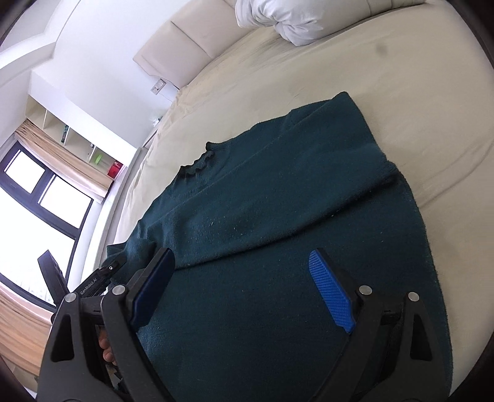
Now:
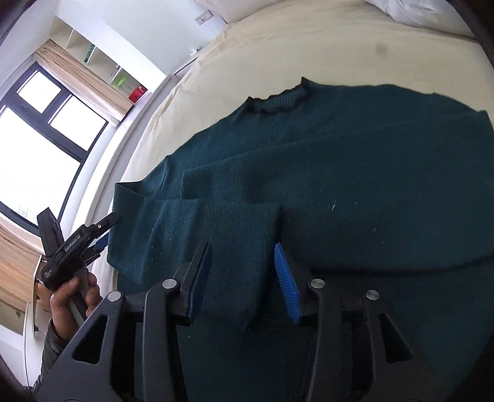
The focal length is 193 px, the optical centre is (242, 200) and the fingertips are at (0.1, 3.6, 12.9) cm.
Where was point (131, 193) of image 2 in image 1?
[120, 251]
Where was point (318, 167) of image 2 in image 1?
[210, 200]
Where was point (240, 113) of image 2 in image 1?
[176, 180]
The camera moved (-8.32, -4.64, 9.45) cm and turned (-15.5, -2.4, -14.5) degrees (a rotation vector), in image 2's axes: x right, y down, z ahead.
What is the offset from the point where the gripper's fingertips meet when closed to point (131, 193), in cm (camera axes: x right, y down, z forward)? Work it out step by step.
Same point in image 1: (120, 251)
Lens distortion: too large to triangulate
Depth by eye ≈ 27.0 cm
Right of the camera ≈ -17.7 cm
Down from the camera ≈ -1.1 cm
From the fingertips = (right, down, depth) - fingertips = (-17.7, -1.1, 27.0) - (0.1, 3.6, 12.9) = (-17.8, -4.7, 14.1) cm
Between the fingers? no
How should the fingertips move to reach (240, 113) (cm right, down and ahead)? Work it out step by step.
Same point in image 1: (176, 180)
Lens distortion: too large to triangulate
Depth by eye ≈ 23.9 cm
Right of the camera ≈ -0.3 cm
Down from the camera ≈ -11.5 cm
From the fingertips = (right, down, depth) - fingertips = (-0.3, -11.5, 23.9) - (0.1, 3.6, 12.9) = (-0.4, -15.1, 11.0) cm
Between the fingers? no
